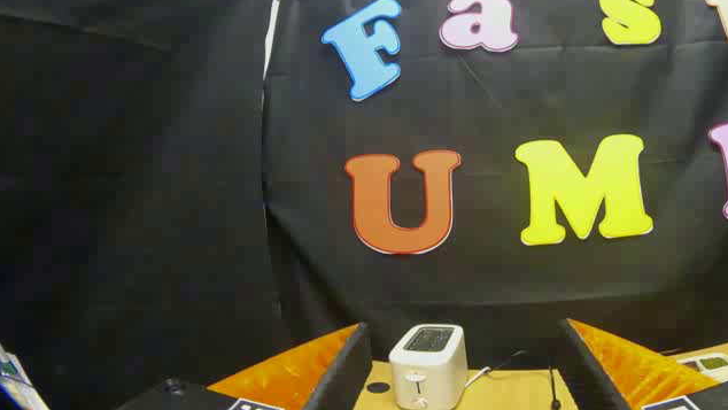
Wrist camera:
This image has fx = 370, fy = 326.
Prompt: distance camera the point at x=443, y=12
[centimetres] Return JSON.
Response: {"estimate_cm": 98.9}

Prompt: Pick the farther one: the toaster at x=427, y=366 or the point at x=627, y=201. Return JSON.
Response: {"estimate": "point at x=627, y=201"}

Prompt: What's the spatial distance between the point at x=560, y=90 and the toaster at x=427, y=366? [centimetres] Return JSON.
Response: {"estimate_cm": 85.1}

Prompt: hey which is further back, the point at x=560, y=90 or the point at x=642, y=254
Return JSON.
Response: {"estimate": "point at x=560, y=90"}

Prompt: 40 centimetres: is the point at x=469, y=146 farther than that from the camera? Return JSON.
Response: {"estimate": true}

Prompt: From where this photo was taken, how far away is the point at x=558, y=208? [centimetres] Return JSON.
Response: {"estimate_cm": 84.0}

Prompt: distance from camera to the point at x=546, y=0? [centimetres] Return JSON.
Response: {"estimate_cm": 86.4}

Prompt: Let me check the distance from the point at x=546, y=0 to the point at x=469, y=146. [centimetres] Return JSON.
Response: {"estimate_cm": 60.2}

